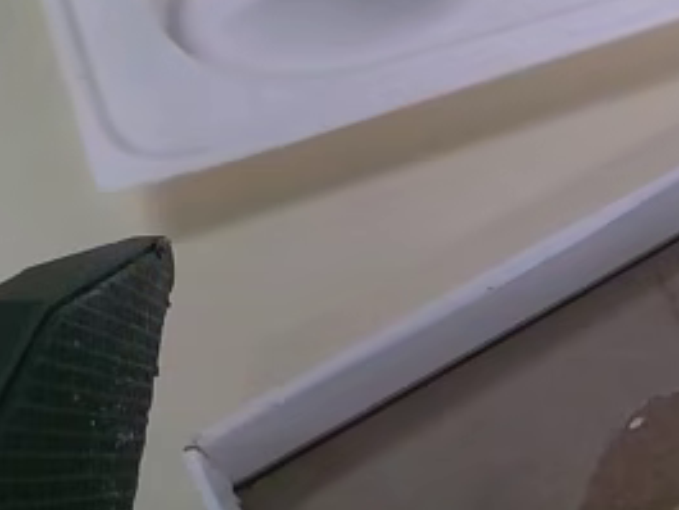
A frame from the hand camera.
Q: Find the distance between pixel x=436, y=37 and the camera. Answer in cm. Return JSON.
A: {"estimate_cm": 21.1}
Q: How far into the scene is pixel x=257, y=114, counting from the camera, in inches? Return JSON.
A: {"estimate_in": 7.8}
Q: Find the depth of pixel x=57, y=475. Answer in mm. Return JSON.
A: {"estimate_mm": 75}
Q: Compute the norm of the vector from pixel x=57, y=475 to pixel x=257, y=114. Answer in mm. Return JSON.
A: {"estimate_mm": 131}
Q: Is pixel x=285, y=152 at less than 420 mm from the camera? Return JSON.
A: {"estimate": true}
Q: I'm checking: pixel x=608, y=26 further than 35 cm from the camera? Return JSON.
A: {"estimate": false}
